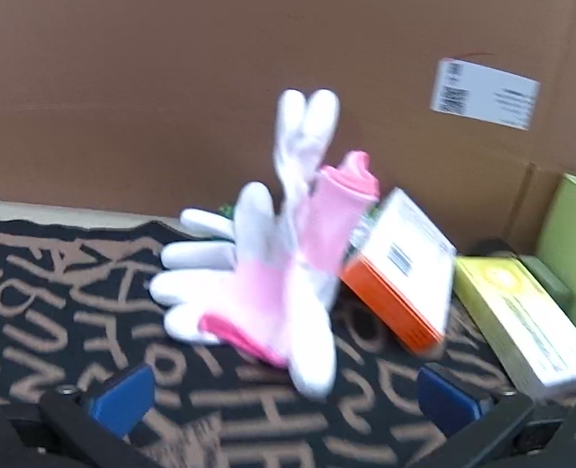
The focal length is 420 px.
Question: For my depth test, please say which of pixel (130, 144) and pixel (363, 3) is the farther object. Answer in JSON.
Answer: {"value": "pixel (130, 144)"}

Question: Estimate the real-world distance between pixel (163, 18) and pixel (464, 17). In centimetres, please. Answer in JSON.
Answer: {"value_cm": 19.9}

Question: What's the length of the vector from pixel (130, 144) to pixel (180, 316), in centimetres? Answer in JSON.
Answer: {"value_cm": 14.8}

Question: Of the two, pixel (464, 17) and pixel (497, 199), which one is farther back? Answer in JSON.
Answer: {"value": "pixel (497, 199)"}

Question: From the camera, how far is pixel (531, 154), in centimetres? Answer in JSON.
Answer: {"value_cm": 28.4}

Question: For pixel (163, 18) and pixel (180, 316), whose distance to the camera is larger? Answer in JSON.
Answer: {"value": "pixel (163, 18)"}

